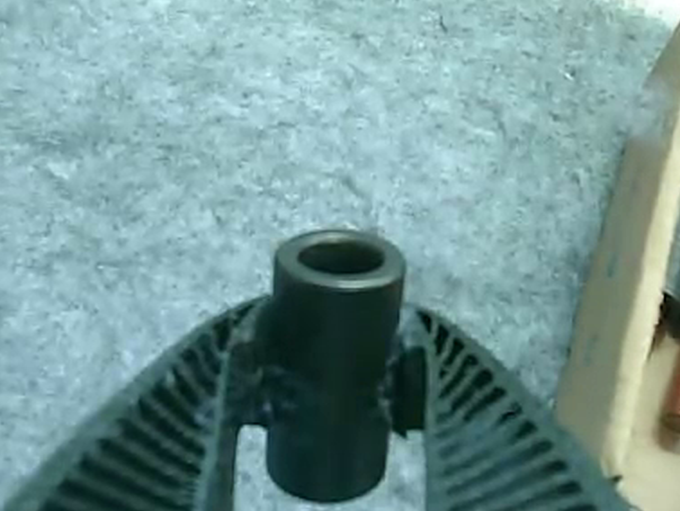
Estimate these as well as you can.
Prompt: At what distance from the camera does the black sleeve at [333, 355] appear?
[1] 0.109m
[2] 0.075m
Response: [1]

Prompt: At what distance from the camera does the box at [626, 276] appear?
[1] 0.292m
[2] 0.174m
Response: [2]

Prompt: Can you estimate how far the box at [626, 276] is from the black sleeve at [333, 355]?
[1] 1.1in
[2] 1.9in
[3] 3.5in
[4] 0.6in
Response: [3]

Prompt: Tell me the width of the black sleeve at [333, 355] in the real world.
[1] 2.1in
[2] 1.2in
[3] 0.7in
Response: [3]

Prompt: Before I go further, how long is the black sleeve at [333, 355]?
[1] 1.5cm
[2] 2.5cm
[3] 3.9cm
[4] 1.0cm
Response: [3]

